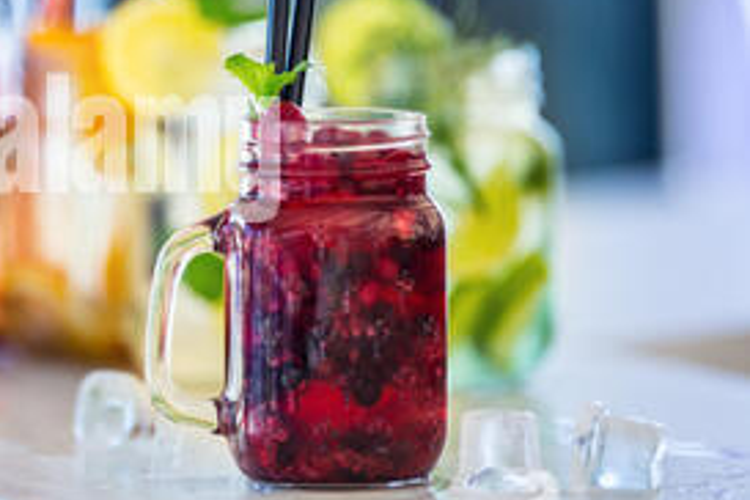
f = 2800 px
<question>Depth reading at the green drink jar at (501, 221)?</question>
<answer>44.0 inches</answer>
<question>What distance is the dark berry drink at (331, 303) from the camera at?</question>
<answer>36.4 inches</answer>
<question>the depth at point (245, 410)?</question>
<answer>36.9 inches</answer>
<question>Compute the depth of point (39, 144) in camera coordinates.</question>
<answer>48.0 inches</answer>
